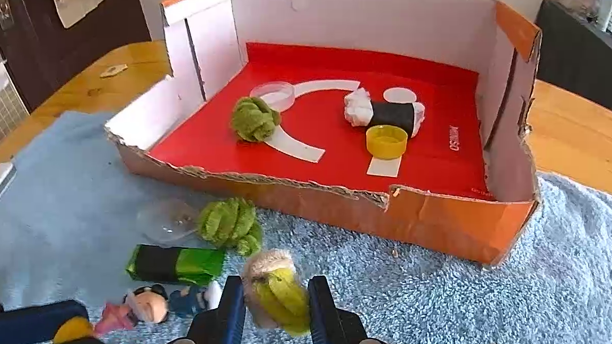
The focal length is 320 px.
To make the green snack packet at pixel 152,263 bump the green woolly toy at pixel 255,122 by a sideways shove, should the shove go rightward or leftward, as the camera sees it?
rightward
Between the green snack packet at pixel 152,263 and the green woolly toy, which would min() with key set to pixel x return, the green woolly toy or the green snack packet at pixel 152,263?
the green snack packet
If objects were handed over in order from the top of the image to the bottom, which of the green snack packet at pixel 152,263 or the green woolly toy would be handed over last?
the green snack packet
